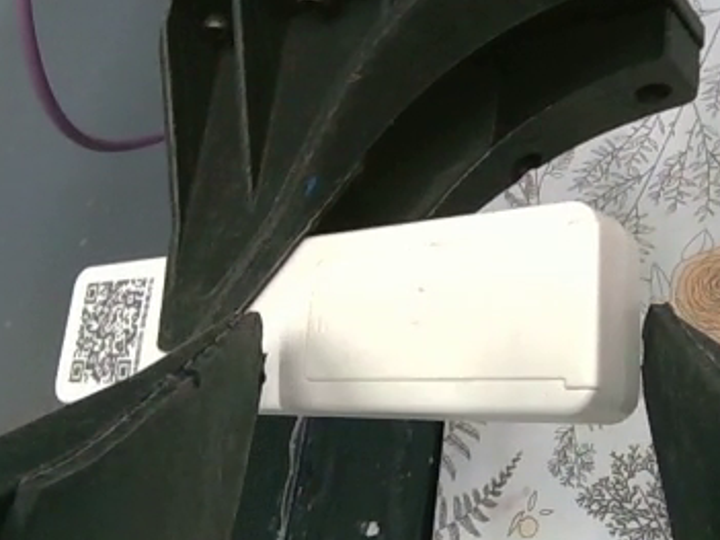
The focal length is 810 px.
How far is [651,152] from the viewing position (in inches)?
13.46

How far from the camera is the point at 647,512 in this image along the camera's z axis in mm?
275

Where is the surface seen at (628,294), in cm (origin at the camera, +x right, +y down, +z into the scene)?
(4.5, 0.4, 13.3)

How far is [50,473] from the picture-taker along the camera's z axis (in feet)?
0.27

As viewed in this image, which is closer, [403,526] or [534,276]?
[534,276]

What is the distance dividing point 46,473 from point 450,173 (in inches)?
4.51

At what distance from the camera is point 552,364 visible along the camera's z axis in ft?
0.41

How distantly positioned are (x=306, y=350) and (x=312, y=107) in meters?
0.05

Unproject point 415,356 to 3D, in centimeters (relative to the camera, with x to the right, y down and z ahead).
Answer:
(1.0, 1.5, 14.2)

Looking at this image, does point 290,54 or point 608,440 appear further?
point 608,440

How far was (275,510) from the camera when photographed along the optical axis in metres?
0.35

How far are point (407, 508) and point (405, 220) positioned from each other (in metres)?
0.18

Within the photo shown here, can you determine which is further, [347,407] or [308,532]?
[308,532]

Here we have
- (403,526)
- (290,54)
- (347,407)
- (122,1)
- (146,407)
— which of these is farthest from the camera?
(122,1)

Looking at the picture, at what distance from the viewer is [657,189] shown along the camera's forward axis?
13.05 inches

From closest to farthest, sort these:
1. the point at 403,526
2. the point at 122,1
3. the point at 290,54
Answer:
the point at 290,54, the point at 403,526, the point at 122,1

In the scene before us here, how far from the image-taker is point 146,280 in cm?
19.8

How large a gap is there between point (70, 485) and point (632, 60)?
0.13 metres

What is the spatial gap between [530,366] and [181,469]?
2.14 inches

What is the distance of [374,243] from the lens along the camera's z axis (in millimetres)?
154

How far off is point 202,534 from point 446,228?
63 millimetres

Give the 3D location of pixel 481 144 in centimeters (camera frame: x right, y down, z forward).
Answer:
(2.7, -2.7, 17.4)

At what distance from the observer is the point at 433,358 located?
0.458 feet
